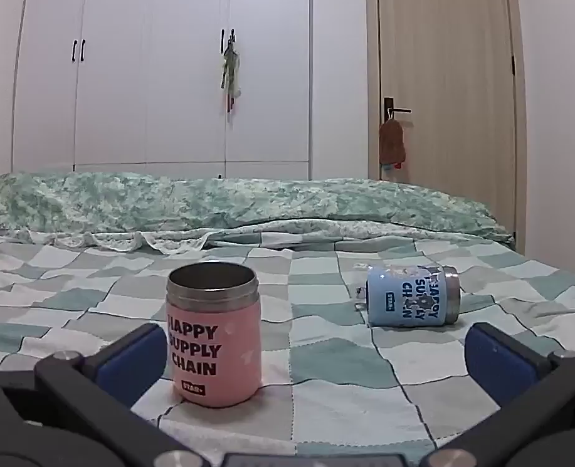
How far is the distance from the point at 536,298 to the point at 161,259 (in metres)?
0.766

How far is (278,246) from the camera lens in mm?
1126

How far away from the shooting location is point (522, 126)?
236.0cm

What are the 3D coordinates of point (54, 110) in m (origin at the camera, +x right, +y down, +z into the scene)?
(-1.306, -0.669, 2.321)

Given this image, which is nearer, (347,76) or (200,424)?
(200,424)

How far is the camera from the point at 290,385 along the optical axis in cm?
40.7

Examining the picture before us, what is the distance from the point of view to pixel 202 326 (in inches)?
14.24

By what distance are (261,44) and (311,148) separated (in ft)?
2.006

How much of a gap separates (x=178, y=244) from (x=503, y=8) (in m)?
2.307

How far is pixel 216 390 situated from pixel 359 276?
0.530 metres

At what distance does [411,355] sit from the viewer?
473 mm

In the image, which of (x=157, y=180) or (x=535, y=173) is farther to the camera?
(x=535, y=173)

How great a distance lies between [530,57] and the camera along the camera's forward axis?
2.255 metres

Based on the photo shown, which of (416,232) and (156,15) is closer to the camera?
(416,232)

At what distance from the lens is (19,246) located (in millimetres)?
991

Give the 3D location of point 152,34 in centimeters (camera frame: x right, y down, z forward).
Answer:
(-74.0, -105.6, 227.9)

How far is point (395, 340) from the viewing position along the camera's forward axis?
52.4cm

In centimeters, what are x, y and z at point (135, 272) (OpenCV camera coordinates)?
(-29.6, 7.8, 87.7)

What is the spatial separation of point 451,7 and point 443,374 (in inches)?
96.20

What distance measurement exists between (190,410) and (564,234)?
224.8 centimetres

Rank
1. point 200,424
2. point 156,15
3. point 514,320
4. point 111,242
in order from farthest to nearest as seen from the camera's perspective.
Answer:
1. point 156,15
2. point 111,242
3. point 514,320
4. point 200,424

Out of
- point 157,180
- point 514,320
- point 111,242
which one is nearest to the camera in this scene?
point 514,320

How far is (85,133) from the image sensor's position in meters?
2.338
